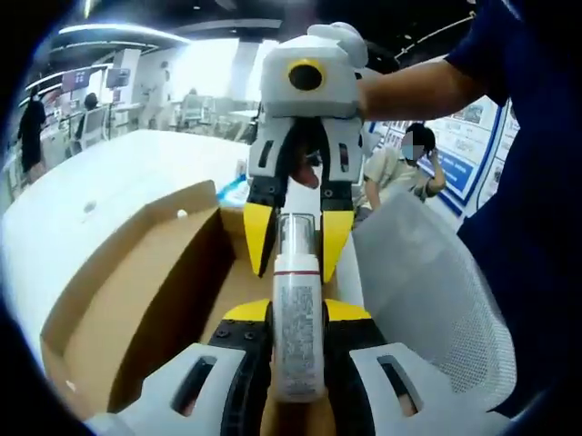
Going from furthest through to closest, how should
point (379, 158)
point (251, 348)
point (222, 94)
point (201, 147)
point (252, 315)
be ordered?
1. point (222, 94)
2. point (379, 158)
3. point (201, 147)
4. point (252, 315)
5. point (251, 348)

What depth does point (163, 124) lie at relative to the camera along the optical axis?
8.973 feet

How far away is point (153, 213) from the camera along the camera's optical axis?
0.841 ft

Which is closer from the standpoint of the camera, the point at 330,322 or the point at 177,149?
the point at 330,322

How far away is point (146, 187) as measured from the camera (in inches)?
14.18

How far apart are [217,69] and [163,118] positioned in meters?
1.980

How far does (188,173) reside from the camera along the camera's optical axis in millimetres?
467

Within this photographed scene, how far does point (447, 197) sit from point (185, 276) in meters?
1.911

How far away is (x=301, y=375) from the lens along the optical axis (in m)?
0.072

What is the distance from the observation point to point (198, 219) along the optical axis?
21.8cm

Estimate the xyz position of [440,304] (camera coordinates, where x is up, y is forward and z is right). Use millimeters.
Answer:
(-125, 193, 200)

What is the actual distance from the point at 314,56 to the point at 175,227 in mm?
246

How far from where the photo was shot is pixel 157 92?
212.0cm

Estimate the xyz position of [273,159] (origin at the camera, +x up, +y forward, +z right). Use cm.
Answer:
(4.2, 13.9, -1.9)

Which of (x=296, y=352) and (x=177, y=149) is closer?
(x=296, y=352)

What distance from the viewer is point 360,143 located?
14.3cm

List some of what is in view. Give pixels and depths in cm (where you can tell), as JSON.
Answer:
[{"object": "open cardboard shoe box", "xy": [135, 309]}, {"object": "slim bottle", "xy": [296, 319], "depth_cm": 8.9}]

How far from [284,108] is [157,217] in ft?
0.886
